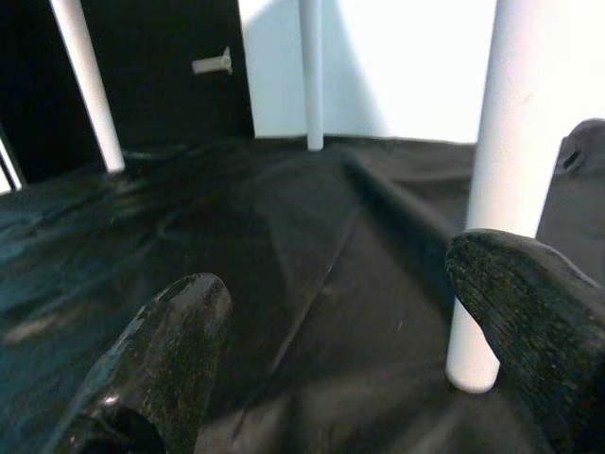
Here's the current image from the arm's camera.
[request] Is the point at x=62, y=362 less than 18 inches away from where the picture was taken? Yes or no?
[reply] Yes.
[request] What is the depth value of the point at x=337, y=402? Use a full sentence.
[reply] By my estimate, the point at x=337, y=402 is 9 inches from the camera.
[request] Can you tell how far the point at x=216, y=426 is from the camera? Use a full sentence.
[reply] The camera sees the point at x=216, y=426 at a depth of 8 inches.
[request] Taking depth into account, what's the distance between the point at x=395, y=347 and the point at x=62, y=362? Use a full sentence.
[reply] Going straight from the point at x=395, y=347 to the point at x=62, y=362 covers 9 inches.
